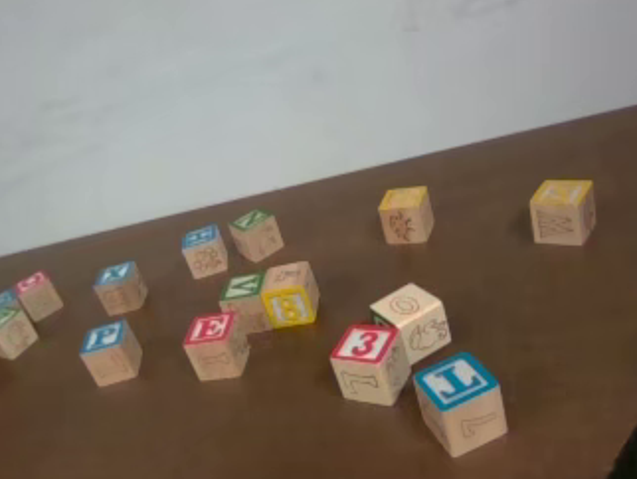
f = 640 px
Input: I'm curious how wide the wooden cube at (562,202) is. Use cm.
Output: approx. 3.8 cm
